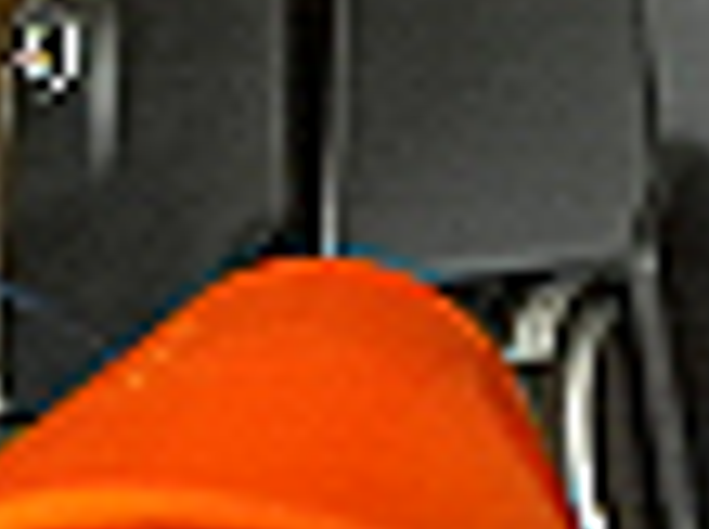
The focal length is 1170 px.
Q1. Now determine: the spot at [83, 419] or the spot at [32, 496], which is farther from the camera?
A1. Probably the spot at [83, 419].

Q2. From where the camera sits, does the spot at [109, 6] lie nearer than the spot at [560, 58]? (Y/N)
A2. N.

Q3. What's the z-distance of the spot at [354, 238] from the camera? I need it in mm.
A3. The spot at [354, 238] sits about 598 mm away.

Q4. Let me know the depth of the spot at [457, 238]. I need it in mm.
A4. I'd say 561 mm.

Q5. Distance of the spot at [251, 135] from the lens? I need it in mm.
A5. Close to 606 mm.

